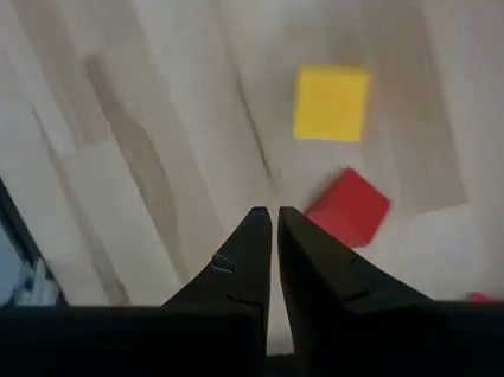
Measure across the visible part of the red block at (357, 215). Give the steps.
True span ≈ 3.3 cm
Edge pixels: (326, 189), (376, 232)
Apparent span = √((376 − 326)² + (232 − 189)²) = 66 px
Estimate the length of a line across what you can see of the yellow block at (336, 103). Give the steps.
True span ≈ 2.9 cm
Edge pixels: (297, 100), (365, 106)
Apparent span = √((365 − 297)² + (106 − 100)²) = 68 px
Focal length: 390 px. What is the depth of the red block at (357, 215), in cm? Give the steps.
Depth = focal length × true span / apparent span = 390 × 3.3 / 66 = 19.5 cm
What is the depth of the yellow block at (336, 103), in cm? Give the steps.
Depth = focal length × true span / apparent span = 390 × 2.9 / 68 = 16.6 cm
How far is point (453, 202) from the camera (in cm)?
19.9
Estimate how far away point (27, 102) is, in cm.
23.9
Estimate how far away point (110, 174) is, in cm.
24.3
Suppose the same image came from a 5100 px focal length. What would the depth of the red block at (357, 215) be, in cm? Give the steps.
Depth = focal length × true span / apparent span = 5100 × 3.3 / 66 = 255.0 cm
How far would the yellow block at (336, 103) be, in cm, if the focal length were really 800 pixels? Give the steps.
Depth = focal length × true span / apparent span = 800 × 2.9 / 68 = 34.1 cm
